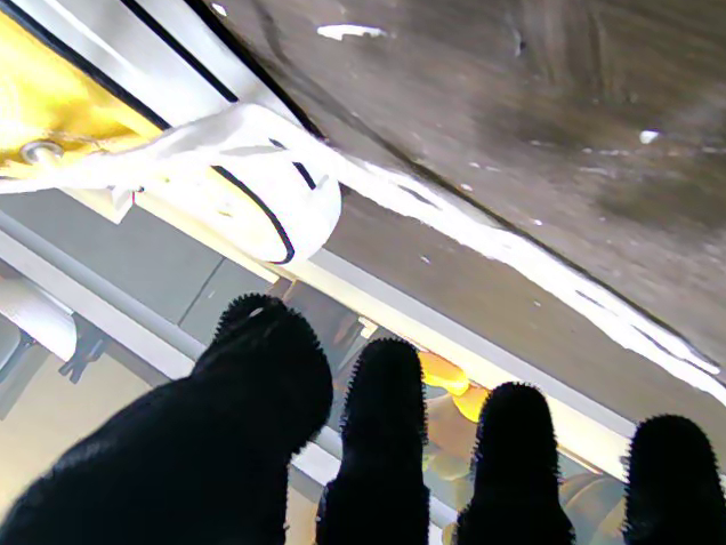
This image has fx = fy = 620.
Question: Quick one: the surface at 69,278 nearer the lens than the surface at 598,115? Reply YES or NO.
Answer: NO

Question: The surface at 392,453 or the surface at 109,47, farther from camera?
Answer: The surface at 109,47, I'd say.

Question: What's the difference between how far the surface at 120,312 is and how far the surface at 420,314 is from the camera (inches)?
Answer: 4 inches behind.

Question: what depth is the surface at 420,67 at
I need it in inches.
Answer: About 6 inches from the camera.

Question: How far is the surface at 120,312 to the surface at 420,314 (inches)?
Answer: I'd say 12 inches.

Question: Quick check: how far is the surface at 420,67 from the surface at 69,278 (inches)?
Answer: 23 inches

